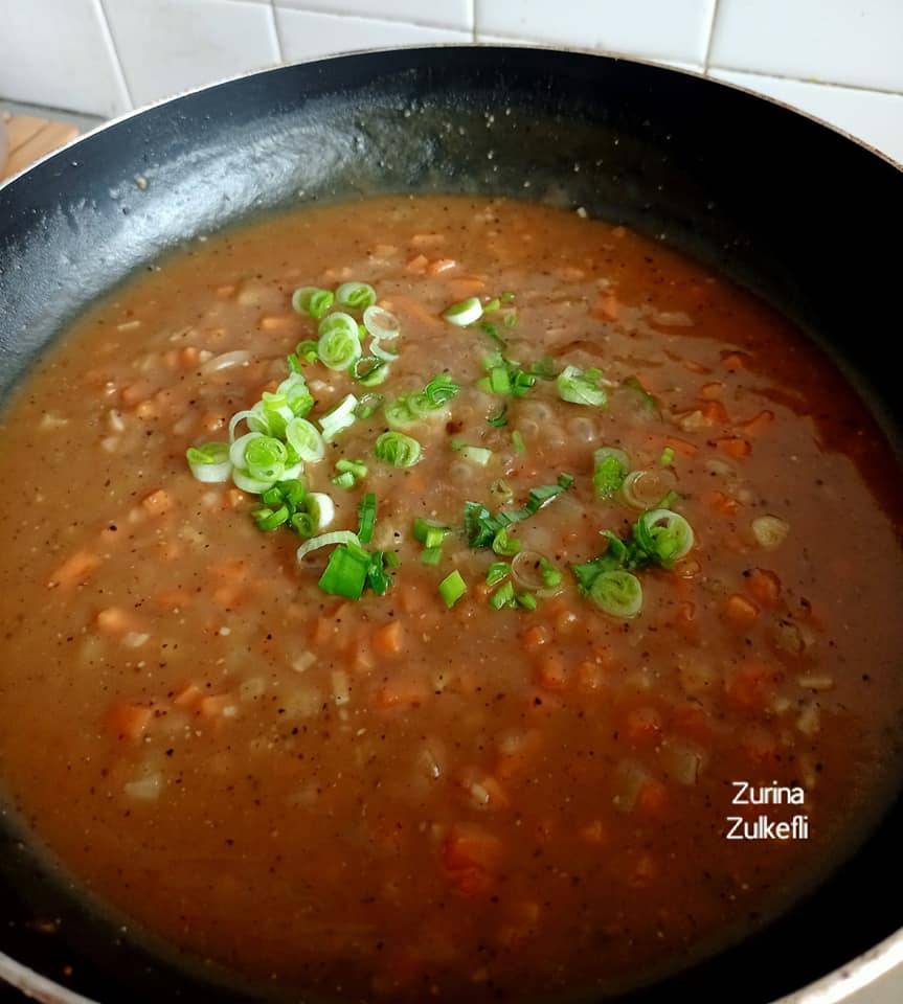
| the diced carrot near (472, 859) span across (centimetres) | 1.4 |
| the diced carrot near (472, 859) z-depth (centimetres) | 34.6 |
